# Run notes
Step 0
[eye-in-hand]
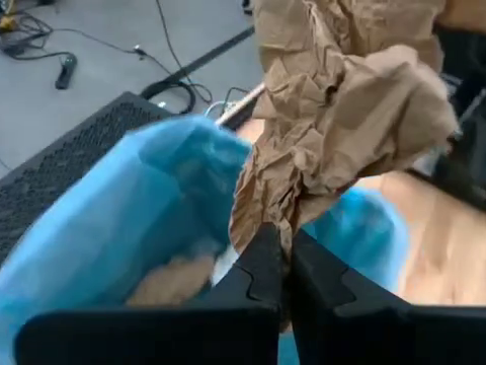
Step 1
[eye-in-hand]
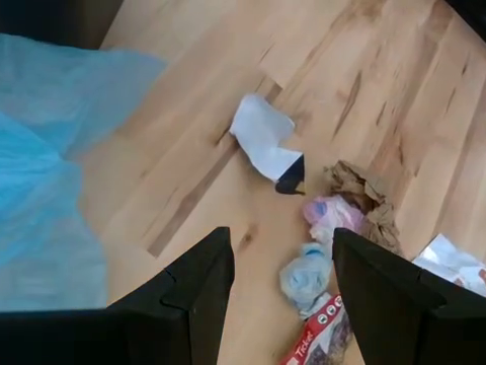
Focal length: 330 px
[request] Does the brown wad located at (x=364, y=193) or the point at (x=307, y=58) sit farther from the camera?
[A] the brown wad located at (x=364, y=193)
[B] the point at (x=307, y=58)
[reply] [B]
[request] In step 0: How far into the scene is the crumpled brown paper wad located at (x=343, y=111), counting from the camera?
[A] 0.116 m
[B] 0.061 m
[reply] [A]
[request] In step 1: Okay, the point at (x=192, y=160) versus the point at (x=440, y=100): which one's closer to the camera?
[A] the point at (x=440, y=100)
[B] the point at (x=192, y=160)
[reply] [B]
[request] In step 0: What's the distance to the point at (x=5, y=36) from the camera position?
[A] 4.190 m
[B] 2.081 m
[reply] [B]
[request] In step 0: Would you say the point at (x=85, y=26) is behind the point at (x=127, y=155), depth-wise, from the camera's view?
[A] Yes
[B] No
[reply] [A]
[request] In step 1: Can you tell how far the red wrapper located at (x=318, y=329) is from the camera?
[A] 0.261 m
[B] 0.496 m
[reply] [A]
